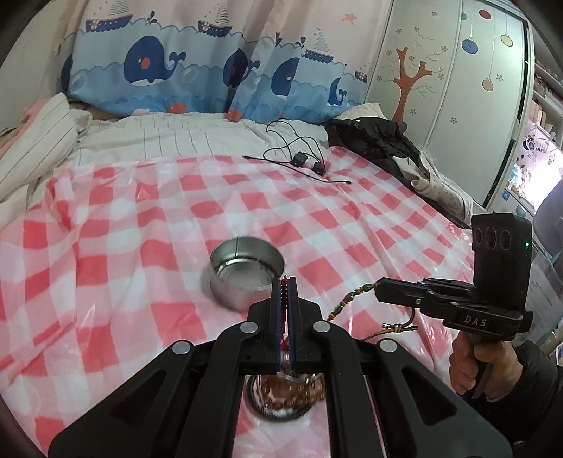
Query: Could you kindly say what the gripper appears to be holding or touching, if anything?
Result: A patterned cord, it seems
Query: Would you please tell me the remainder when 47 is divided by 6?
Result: The remainder is 5
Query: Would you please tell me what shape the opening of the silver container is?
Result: The opening of the silver container is round.
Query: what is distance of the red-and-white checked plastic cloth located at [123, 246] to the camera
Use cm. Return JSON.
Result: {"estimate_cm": 26}
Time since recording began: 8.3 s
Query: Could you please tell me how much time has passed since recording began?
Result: 8.3 seconds have passed since recording began.
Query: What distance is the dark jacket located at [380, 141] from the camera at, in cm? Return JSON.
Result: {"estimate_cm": 78}
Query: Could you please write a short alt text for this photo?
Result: A black gripper reaches over a checked cloth on a bed in a room with whale-patterned curtains.
